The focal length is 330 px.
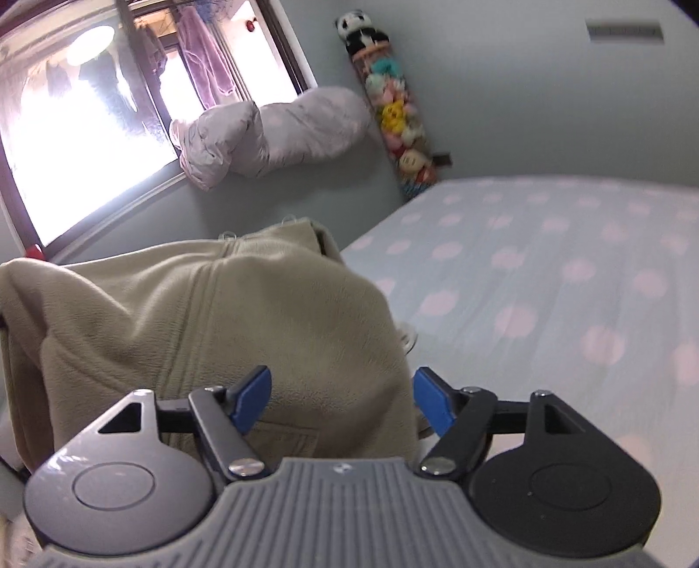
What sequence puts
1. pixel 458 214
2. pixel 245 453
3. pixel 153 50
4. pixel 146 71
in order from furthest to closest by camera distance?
pixel 153 50 → pixel 146 71 → pixel 458 214 → pixel 245 453

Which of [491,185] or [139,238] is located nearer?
[491,185]

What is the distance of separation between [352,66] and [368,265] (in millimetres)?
1467

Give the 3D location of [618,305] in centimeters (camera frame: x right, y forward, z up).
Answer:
(39.1, 35.8, -1.2)

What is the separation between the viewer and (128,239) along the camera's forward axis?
1053mm

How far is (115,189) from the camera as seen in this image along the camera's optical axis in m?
1.083

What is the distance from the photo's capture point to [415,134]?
1646 mm

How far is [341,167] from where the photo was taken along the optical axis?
1.600 metres

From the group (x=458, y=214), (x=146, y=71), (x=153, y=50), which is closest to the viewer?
(x=458, y=214)

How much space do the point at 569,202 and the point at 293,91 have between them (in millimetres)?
1501

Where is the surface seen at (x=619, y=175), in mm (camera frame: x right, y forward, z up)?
(1244, 1051, 560)

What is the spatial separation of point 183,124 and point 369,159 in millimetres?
1016

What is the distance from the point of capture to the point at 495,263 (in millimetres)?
565

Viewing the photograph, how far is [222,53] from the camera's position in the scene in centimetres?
162.2

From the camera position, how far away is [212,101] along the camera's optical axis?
1.747 m

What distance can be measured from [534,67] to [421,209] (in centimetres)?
102.5

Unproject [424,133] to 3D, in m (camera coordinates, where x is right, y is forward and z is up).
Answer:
(0.431, 1.690, 0.939)

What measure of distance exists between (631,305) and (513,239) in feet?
0.997

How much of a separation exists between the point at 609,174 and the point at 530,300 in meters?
1.267

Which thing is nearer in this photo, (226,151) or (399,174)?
(226,151)

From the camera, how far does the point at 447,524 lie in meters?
0.043

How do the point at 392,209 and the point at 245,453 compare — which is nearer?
the point at 245,453

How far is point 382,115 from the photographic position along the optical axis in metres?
1.601
